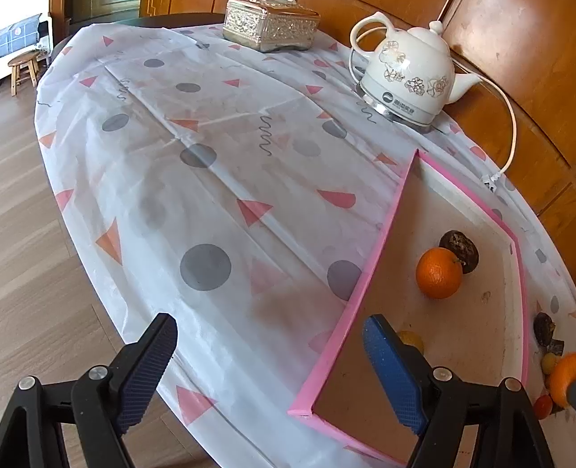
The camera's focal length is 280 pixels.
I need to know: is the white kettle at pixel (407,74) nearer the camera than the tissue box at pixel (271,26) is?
yes

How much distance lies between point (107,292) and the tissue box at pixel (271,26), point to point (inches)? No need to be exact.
20 in

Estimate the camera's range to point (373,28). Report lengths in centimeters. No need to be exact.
44 cm

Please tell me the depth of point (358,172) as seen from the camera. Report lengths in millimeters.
276 mm

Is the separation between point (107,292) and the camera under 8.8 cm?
no

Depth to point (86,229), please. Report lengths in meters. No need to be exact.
0.17 m

